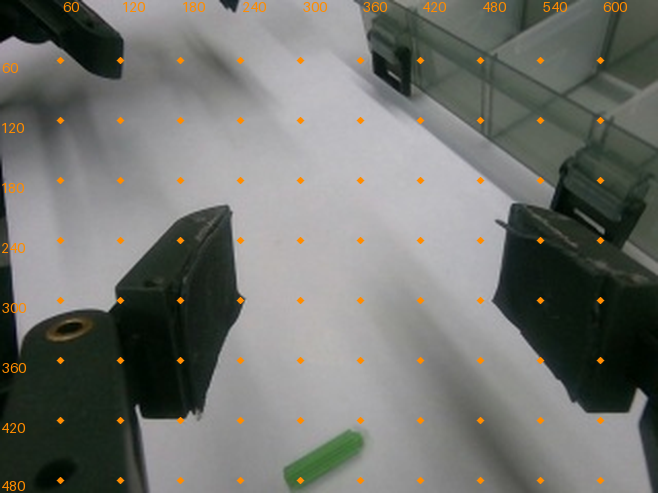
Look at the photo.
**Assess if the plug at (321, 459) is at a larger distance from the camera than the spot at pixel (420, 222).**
nope

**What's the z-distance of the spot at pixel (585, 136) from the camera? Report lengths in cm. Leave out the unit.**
13.6

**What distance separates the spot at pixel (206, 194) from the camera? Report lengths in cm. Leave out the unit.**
21.8

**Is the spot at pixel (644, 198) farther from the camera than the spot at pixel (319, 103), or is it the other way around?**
spot at pixel (319, 103)

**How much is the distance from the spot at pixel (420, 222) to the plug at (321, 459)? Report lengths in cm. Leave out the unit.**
9.3

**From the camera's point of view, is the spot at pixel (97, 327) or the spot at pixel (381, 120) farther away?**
spot at pixel (381, 120)

